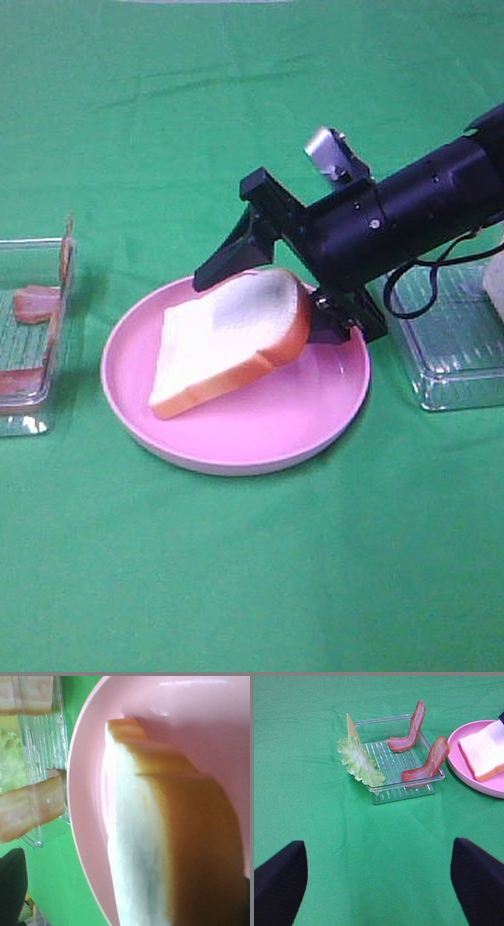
Q: Is the plate at x=96, y=782 less than 30 centimeters from the gripper's fingertips?
A: yes
